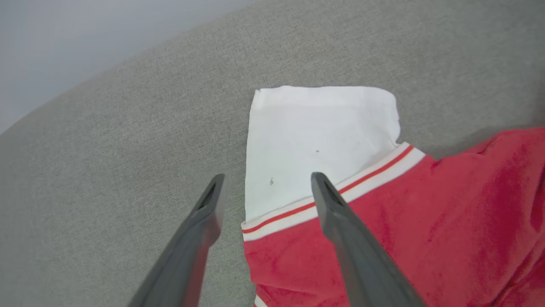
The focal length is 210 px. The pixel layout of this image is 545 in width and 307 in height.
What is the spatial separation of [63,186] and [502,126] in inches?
19.06

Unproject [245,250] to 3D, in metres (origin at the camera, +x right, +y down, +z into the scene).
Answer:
(-0.026, 0.098, 0.196)

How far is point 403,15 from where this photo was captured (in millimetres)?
234

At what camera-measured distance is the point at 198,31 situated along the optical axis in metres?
0.252

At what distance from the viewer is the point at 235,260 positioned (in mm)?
199

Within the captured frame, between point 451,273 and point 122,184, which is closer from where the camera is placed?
point 451,273

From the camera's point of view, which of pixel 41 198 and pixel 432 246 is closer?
pixel 432 246

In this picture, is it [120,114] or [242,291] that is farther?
[120,114]

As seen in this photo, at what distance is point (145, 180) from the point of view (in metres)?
0.224

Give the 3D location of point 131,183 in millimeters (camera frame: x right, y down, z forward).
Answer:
(-153, 40, 226)

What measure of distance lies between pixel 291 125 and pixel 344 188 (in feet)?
0.258

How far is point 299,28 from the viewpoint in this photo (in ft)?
0.796

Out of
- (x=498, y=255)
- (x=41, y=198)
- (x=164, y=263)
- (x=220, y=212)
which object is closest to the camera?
(x=164, y=263)

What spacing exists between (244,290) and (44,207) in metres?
0.264

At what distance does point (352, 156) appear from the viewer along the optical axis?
20.0cm

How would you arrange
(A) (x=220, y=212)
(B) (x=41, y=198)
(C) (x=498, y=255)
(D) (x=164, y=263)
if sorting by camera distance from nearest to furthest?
1. (D) (x=164, y=263)
2. (A) (x=220, y=212)
3. (C) (x=498, y=255)
4. (B) (x=41, y=198)

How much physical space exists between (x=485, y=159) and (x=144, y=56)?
38.6 centimetres

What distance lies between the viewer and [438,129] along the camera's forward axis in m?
0.200

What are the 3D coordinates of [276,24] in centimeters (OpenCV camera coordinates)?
(0.5, -14.2, 24.5)

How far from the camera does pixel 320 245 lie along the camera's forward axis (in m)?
0.186

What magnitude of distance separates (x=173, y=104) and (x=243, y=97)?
81 millimetres

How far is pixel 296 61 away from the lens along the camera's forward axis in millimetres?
232

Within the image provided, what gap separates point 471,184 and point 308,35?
0.727 ft
